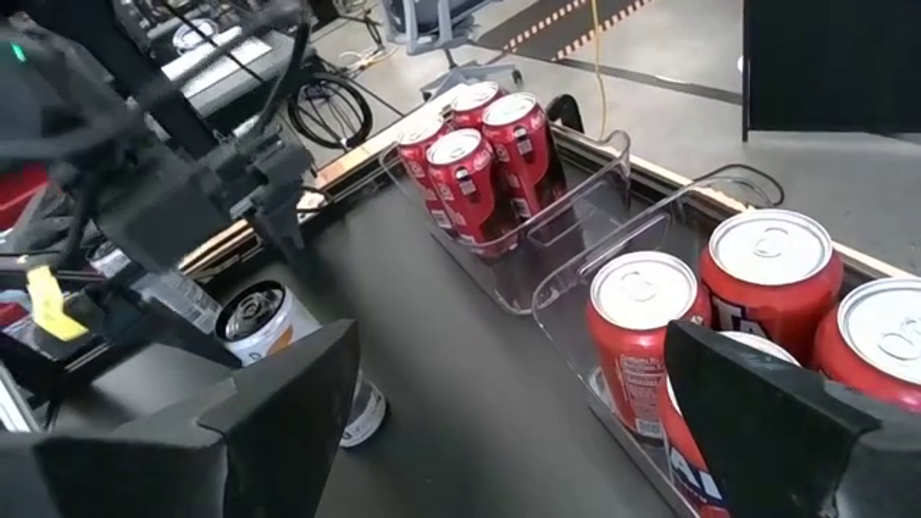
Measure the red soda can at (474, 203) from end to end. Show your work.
Real span ~ 13.0 cm
Opposite edges: (451, 132), (492, 255)
Span in the image = sqrt((492 - 451)**2 + (255 - 132)**2) = 130 px
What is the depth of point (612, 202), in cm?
49.4
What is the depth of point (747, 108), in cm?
166.0
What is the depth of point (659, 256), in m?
0.258
